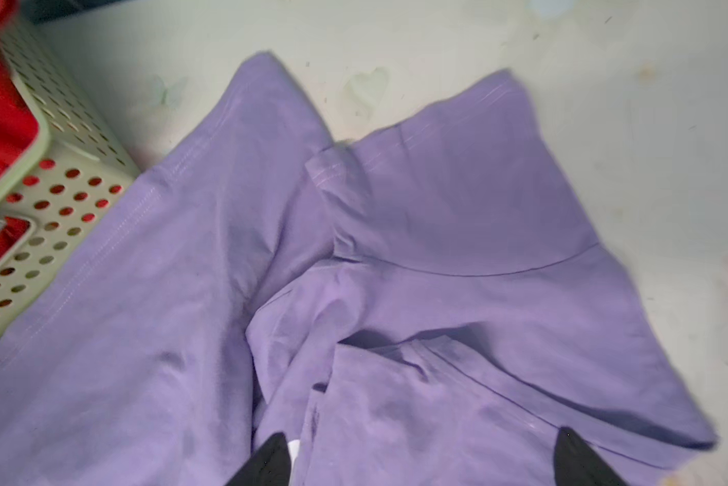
How far is the fingertip position from the pale yellow perforated basket seen at [48, 183] (mm)? Digits only.
298
